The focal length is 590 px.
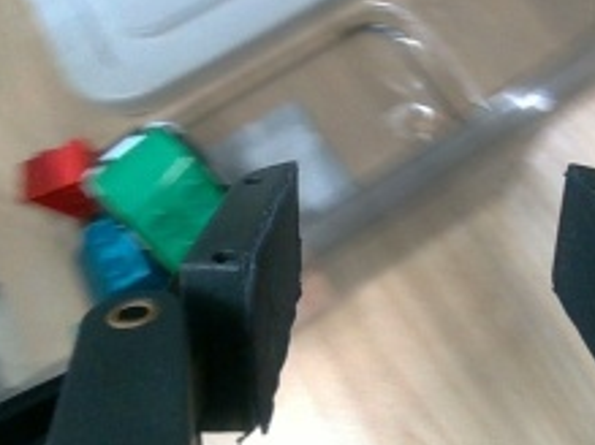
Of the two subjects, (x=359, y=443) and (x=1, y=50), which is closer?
(x=359, y=443)

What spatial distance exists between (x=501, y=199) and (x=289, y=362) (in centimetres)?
11.6

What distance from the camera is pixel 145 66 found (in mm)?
310

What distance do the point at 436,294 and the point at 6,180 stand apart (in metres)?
0.22

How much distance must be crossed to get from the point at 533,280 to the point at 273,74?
0.16 meters

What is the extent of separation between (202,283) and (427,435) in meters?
0.19

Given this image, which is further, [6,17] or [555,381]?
[6,17]

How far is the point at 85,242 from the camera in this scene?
259mm

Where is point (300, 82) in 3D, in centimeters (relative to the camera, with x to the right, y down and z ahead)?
(0.2, -7.0, 29.2)

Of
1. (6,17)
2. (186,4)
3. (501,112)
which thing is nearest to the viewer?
(501,112)

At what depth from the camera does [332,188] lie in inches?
10.67

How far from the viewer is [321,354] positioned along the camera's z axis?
25.2cm

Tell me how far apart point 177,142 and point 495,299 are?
146 millimetres

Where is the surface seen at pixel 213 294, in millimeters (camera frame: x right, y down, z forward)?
(-10, 9, 74)

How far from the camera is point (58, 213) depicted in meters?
0.28

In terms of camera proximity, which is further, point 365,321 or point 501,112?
point 365,321

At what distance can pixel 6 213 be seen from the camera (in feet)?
1.01

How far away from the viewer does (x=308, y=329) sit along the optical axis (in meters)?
0.26

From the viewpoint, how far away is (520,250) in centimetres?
24.6

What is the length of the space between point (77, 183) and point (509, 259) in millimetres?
185

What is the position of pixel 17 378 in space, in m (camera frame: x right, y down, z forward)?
(-0.121, 0.068, 0.279)

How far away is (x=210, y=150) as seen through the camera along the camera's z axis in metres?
0.29

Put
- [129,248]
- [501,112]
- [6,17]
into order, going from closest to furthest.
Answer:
[501,112]
[129,248]
[6,17]
